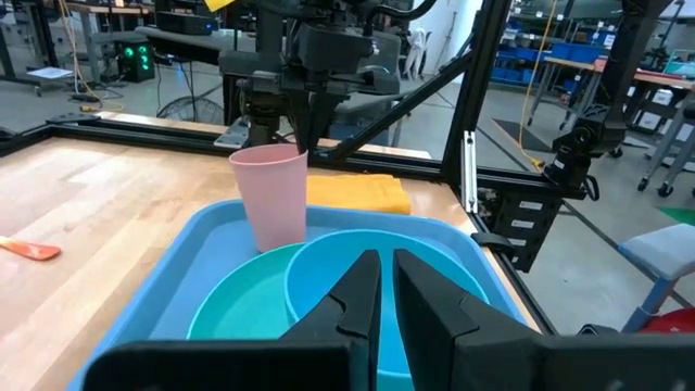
Can you tell how far the pink cup seen at x=272, y=196 is from the camera?
A) 356 millimeters
B) 2444 millimeters
C) 677 millimeters
D) 1286 millimeters
Answer:
A
Can you tell how far the spot at pixel x=285, y=151 is from the camera?
A) 392 millimeters
B) 260 millimeters
C) 590 millimeters
D) 172 millimeters
Answer:
A
Can you tell how far the spot at pixel x=287, y=224 is from the camera?
A) 824 millimeters
B) 380 millimeters
C) 1787 millimeters
D) 175 millimeters
Answer:
B
Can you tell how far the spot at pixel x=247, y=95 is from the camera?
A) 621 millimeters
B) 291 millimeters
Answer:
A
Can you tell how far the spot at pixel x=615, y=273 is from the camera?
A) 1981 millimeters
B) 959 millimeters
C) 4089 millimeters
Answer:
A
Can you tell how far the spot at pixel x=234, y=103 is from the camera?
A) 1001 millimeters
B) 312 millimeters
C) 559 millimeters
D) 1795 millimeters
Answer:
A
What distance separates the spot at pixel x=136, y=146 from the camera?
A) 266 millimeters
B) 978 millimeters
C) 410 millimeters
D) 633 millimeters
Answer:
D
